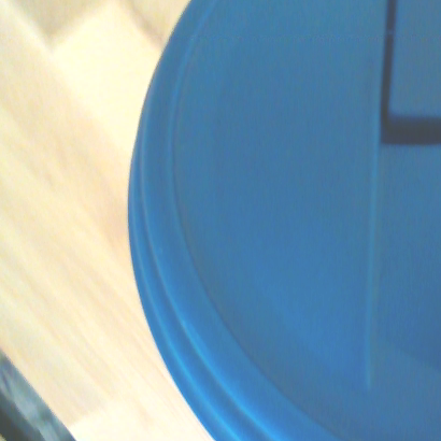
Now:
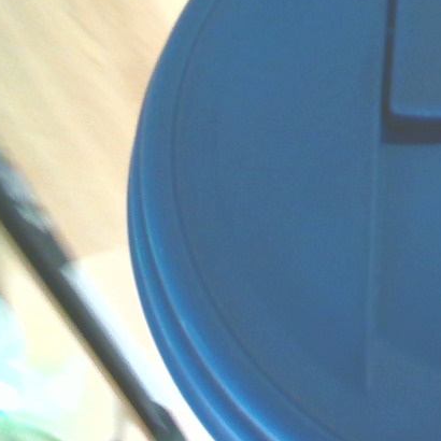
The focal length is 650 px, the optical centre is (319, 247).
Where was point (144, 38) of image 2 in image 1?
[118, 152]
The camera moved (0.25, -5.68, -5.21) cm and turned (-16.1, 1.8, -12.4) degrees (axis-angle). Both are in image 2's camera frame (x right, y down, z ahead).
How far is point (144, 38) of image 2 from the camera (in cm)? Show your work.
Same point in image 1: (118, 152)
Lens distortion: small
Corrected for the turn = (118, 152) rotated by (16.1, -1.8, 12.4) degrees = (124, -99)
Disparity in y = -99 - 38 = -137 px
Pixels from centre = -99 - 247 = -346 px
Depth = (focal length * move down - pixels from centre * move ahead) / disparity = (650 * (-5.68) - (-346) * (-5.21)) / (-137) = (-3692 - 1802.66) / (-137) = -5494.66 / (-137) = 40.1 cm
